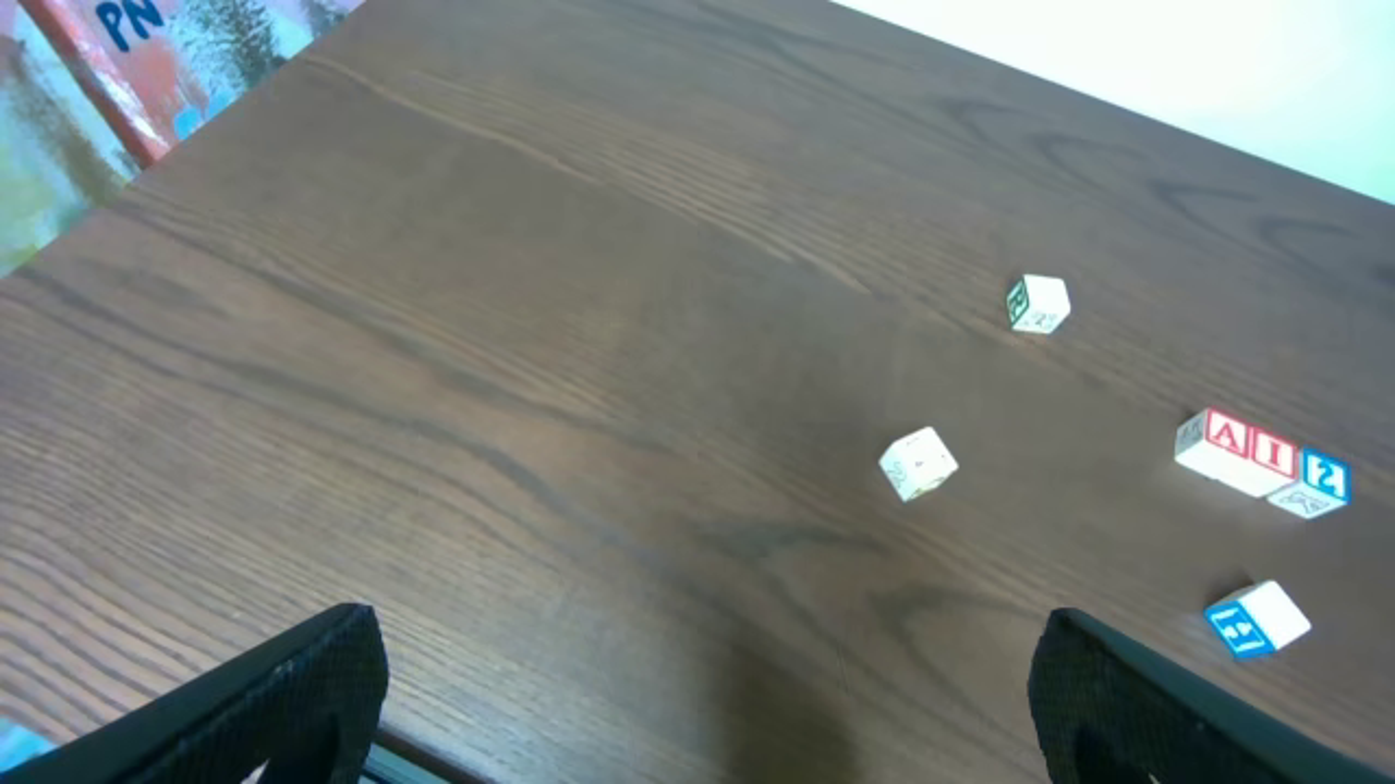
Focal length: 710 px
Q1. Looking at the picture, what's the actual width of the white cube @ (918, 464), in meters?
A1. 0.040 meters

